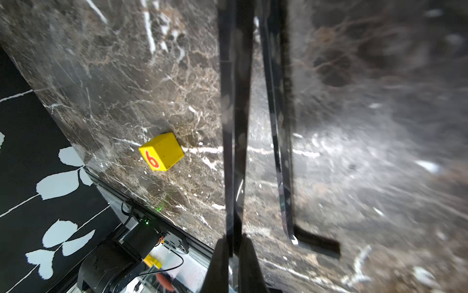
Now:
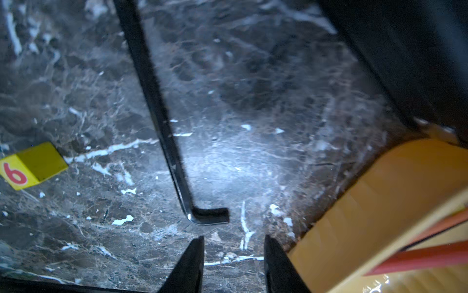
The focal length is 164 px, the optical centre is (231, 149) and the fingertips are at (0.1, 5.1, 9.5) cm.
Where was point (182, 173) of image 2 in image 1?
[292, 191]
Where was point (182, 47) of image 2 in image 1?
[345, 34]
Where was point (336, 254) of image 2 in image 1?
out of view
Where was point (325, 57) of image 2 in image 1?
out of view
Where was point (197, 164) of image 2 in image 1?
[314, 188]
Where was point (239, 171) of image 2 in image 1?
[379, 215]
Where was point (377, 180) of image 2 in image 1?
out of view
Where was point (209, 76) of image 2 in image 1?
[383, 81]
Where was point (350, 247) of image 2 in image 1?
out of view
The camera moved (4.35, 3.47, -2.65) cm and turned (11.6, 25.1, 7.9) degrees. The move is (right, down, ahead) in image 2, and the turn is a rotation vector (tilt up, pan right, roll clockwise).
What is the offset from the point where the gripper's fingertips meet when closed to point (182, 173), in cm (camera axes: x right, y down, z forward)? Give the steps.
Same point in image 1: (292, 191)
Lens distortion: small
Corrected for the turn = (292, 191) rotated by (-11.6, -25.1, -7.9) degrees = (226, 221)
Shift in y = 221 − 173 = 48 px
Pixels from centre = 221 − 149 = 72 px
Depth = (focal length × move down − pixels from centre × move ahead) / shift = (164 × 3.47 − 72 × (-2.65)) / 48 = (569.08 − (-190.8)) / 48 = 759.88 / 48 = 15.8 cm
Right of the camera ≈ -4.7 cm
Down from the camera ≈ 2.1 cm
Offset = (right, down, depth) − fingertips = (-4.7, 2.1, 15.8) − (0.1, 5.1, 9.5) = (-4.8, -3.0, 6.3) cm
Between the fingers? no
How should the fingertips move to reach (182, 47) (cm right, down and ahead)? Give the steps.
Same point in image 1: (345, 34)
Lens distortion: small
Corrected for the turn = (345, 34) rotated by (-11.6, -25.1, -7.9) degrees = (243, 84)
Shift in x = 243 − 182 = 61 px
Pixels from centre = 243 − 231 = 12 px
Depth = (focal length × move right − pixels from centre × move ahead) / shift = (164 × 4.35 − 12 × (-2.65)) / 61 = (713.4 − (-31.8)) / 61 = 745.2 / 61 = 12.2 cm
Right of the camera ≈ -3.7 cm
Down from the camera ≈ -7.0 cm
Offset = (right, down, depth) − fingertips = (-3.7, -7.0, 12.2) − (0.1, 5.1, 9.5) = (-3.8, -12.1, 2.7) cm
Between the fingers? no
